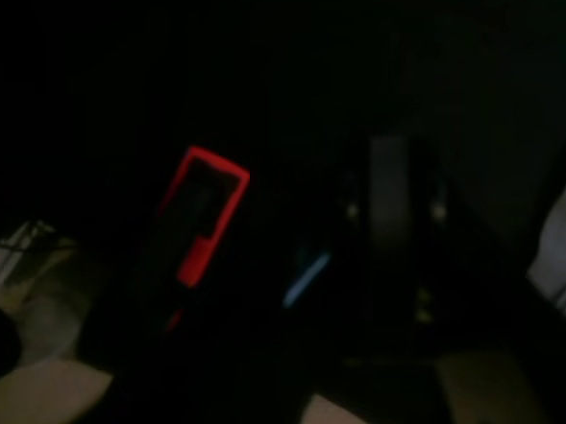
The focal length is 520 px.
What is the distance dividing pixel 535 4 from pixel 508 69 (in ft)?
0.116

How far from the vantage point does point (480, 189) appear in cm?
22.7

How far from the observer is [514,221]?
0.740 ft

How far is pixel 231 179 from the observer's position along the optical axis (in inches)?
8.96

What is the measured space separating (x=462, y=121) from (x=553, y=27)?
6.5 centimetres

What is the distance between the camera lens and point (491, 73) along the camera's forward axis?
8.98 inches

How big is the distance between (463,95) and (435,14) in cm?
4.0

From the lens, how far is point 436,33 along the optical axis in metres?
0.231

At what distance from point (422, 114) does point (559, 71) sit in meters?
0.070

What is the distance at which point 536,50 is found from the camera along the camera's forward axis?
22.7 centimetres

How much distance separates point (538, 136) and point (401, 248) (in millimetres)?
169

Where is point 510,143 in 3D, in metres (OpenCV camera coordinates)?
(0.106, -0.032, 0.226)

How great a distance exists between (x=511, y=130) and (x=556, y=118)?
23mm

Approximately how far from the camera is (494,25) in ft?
0.751

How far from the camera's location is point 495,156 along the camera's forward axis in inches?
8.93

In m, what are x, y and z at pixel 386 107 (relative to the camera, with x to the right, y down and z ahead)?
(0.048, -0.047, 0.231)

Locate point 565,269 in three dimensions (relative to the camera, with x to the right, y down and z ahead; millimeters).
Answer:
(131, 27, 223)

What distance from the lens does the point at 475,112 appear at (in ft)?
0.748
